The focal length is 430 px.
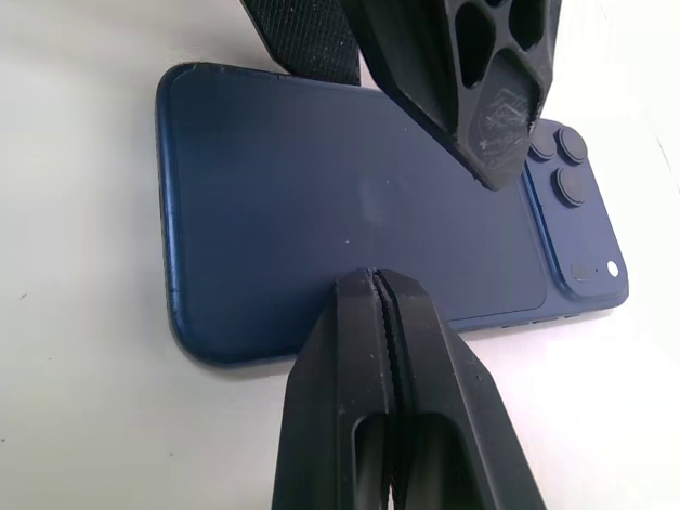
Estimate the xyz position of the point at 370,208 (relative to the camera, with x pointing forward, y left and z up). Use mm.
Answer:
(114, -8, 12)

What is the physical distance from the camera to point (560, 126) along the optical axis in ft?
0.573

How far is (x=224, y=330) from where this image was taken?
0.086m

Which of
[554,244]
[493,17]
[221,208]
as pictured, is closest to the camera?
[493,17]

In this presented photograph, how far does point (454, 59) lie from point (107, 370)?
89 mm

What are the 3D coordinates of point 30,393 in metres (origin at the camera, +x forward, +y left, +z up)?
(0.083, 0.061, -0.028)

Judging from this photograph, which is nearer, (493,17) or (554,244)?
(493,17)

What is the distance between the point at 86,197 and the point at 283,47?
0.061 meters

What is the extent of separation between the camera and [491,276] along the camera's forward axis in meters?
0.127

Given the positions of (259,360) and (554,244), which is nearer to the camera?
(259,360)

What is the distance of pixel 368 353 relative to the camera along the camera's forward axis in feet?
0.212

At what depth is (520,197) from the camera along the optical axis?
15.0cm

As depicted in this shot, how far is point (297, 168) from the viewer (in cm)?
10.7

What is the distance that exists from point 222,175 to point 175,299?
0.030 meters

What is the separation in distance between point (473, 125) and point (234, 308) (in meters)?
0.059

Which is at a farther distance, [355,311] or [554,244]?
[554,244]

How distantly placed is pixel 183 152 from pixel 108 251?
0.028m

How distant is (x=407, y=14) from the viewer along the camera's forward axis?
6.9cm

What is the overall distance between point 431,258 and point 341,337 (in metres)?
0.058

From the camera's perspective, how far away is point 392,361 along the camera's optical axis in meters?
0.065

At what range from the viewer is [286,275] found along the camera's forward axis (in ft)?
0.316

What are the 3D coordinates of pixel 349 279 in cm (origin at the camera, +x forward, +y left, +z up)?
(8.2, -0.2, -0.5)

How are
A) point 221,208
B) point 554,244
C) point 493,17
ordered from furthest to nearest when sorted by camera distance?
1. point 554,244
2. point 221,208
3. point 493,17
